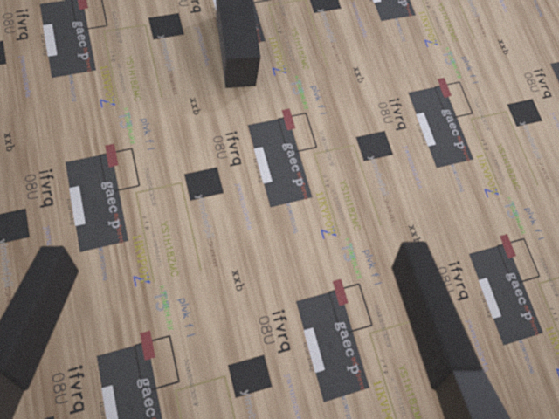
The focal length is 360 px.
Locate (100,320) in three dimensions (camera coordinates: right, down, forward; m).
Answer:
(-0.143, 0.088, 0.273)

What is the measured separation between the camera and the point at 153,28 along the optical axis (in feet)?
1.10

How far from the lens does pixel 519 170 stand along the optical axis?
36.3 cm

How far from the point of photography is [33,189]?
11.28 inches

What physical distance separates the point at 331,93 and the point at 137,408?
318 millimetres

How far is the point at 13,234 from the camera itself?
0.907 feet

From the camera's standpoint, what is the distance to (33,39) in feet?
1.03

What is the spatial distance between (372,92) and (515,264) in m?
0.20

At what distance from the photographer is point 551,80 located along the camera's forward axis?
1.290 feet

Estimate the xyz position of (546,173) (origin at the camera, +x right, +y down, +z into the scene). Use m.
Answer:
(0.254, -0.035, 0.367)

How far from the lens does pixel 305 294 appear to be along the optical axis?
0.998 feet

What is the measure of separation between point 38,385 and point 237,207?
0.670 ft

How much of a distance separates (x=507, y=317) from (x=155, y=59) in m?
0.39

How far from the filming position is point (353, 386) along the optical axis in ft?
0.96
